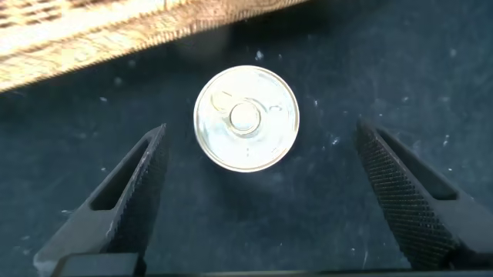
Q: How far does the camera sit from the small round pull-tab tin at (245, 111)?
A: Roughly 153 mm.
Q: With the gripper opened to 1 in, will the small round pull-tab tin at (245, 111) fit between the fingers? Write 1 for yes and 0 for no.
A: 0
